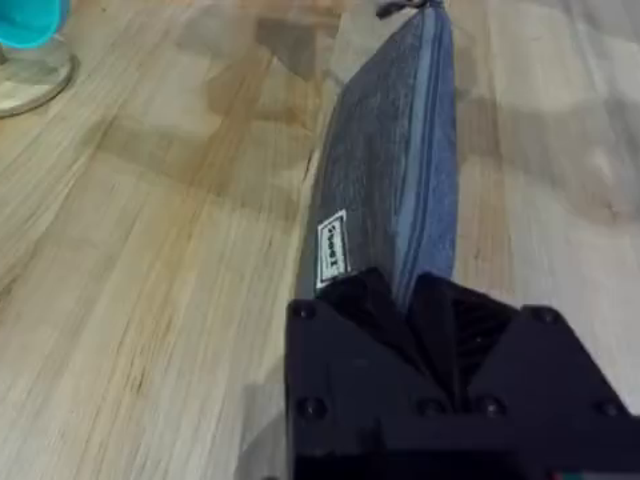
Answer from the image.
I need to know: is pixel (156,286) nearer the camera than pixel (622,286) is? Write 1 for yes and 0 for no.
1

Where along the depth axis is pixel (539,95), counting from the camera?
0.419 meters.

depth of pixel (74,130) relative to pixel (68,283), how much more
0.062 meters.

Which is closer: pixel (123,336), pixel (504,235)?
Pixel (123,336).

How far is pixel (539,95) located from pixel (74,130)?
0.362 meters.

